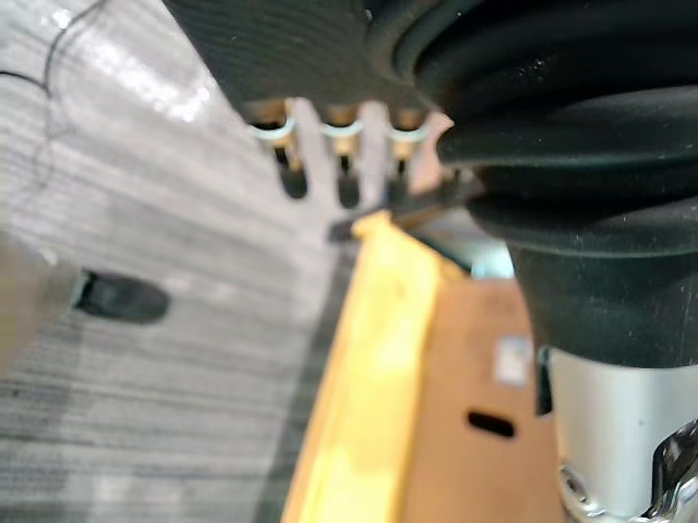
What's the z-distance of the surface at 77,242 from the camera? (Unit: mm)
472 mm, roughly.
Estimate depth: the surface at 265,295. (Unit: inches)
It's about 24.8 in away.
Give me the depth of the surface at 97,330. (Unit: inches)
Roughly 18.8 in.
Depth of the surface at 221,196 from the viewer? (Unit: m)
Roughly 0.599 m.
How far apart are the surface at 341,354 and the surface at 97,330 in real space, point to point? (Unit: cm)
Around 35.4 cm.
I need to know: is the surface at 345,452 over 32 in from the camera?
no
